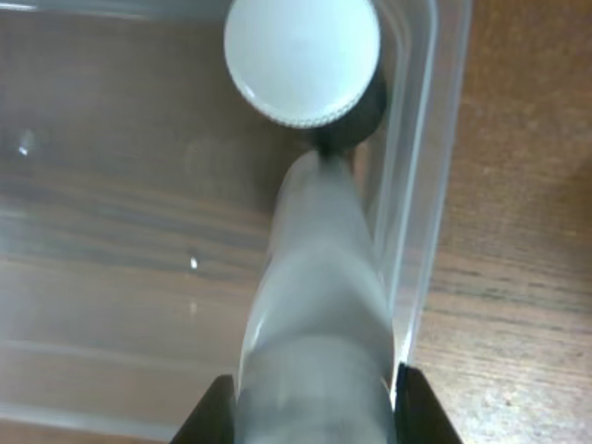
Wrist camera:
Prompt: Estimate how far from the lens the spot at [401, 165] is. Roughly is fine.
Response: 8 inches

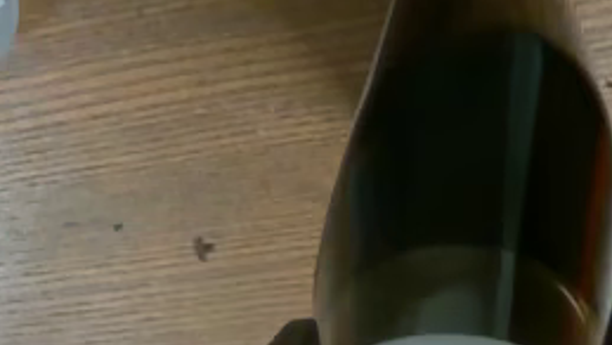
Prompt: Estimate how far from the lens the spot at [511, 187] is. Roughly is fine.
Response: 3 inches

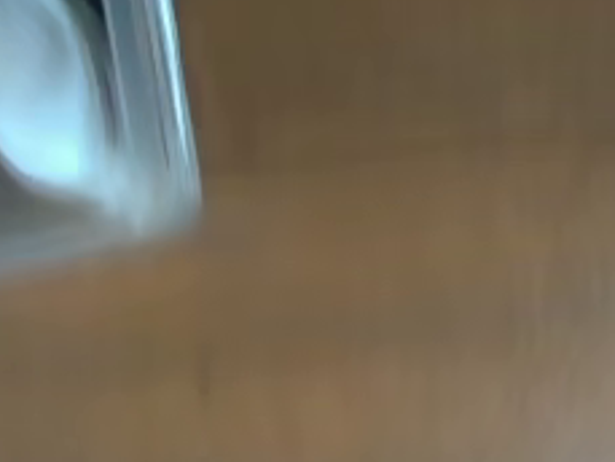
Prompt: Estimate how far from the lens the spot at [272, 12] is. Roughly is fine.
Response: 13 inches

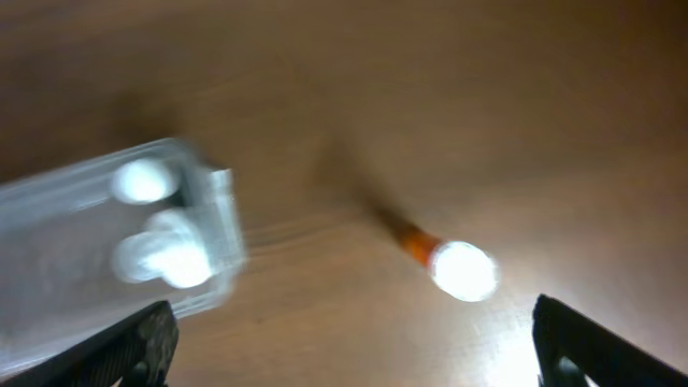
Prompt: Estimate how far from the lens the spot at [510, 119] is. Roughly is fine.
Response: 14 inches

